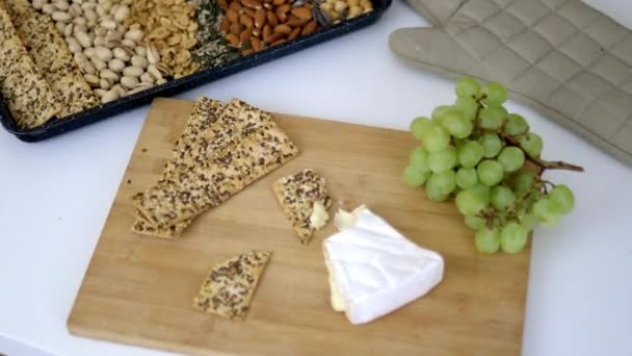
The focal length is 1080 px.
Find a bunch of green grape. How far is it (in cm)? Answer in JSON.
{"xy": [484, 168], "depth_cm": 83.1}
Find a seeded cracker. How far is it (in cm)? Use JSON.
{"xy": [211, 164], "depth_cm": 89.2}
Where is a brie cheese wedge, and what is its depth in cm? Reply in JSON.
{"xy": [375, 267], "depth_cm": 81.1}
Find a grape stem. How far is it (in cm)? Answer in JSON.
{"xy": [517, 144], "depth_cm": 83.7}
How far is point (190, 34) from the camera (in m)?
1.027
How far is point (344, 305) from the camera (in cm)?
81.6
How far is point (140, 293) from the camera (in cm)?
83.5
